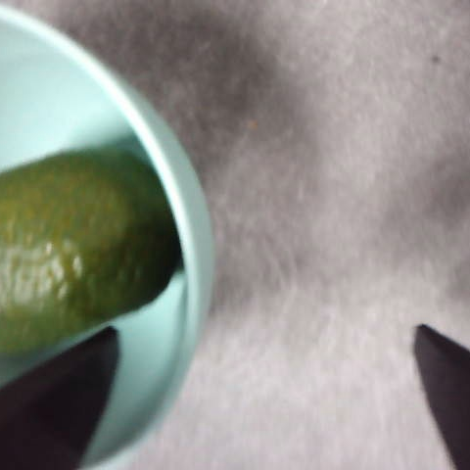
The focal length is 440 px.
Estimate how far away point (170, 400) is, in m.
0.097
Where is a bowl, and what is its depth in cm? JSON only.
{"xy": [29, 97], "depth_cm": 12.7}
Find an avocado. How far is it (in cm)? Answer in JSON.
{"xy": [63, 244], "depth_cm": 9.9}
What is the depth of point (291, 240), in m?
0.145
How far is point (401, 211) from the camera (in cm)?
13.6
